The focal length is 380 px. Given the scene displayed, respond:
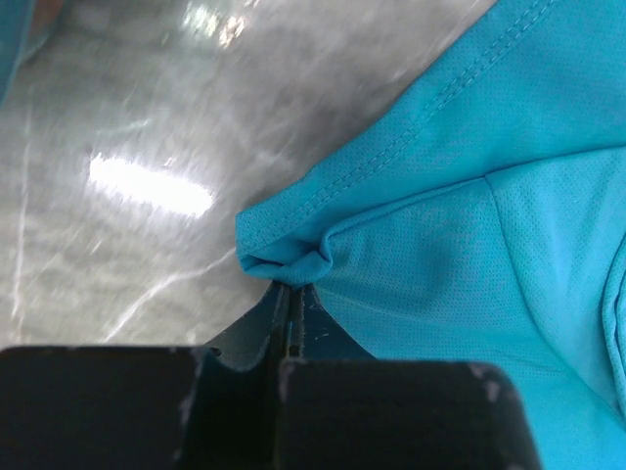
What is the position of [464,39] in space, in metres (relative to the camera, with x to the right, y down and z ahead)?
(0.050, -0.064, 0.123)

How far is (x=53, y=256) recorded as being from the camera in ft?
0.459

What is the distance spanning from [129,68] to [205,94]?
0.95 inches

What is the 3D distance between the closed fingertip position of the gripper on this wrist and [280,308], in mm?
43

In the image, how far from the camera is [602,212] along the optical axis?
0.488ft

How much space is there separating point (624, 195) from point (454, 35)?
9.3cm

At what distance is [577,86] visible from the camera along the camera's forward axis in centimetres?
13.0

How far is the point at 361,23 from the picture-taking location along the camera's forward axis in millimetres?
120

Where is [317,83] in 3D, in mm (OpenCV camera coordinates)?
(2, -50, 125)

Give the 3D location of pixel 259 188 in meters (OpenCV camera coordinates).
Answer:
(-0.019, -0.018, 0.137)

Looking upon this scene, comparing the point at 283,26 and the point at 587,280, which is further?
the point at 587,280

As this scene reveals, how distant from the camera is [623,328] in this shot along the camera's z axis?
16.9 cm

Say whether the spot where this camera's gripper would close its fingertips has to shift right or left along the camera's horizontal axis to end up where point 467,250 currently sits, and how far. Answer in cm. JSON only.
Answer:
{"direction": "right", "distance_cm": 6.5}

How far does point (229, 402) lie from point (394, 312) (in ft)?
0.378

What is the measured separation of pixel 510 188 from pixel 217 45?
0.368 feet

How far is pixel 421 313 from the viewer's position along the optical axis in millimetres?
154

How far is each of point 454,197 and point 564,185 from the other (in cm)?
4.2

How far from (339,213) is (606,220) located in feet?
0.354

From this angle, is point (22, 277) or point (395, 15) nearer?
point (395, 15)

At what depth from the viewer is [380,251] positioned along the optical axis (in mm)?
145

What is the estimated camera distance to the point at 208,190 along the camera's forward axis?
5.35 inches

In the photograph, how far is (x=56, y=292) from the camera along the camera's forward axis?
0.478ft

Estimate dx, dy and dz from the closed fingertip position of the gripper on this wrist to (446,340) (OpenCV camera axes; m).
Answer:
(0.063, 0.026, 0.011)

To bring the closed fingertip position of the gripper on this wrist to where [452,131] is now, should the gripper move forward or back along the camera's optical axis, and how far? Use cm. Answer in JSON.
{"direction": "back", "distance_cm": 1.8}
